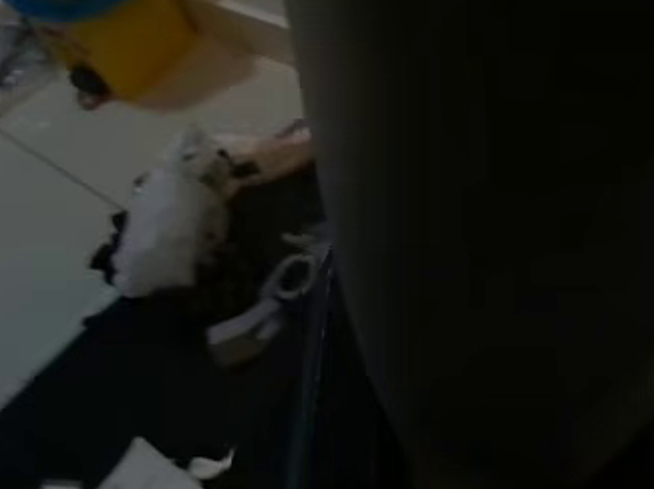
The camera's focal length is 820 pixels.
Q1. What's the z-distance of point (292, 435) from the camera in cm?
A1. About 6.7 cm

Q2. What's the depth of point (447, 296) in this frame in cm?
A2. About 6.0 cm

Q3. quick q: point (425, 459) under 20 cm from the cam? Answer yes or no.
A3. Yes

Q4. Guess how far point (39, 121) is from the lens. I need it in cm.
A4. About 120.1 cm

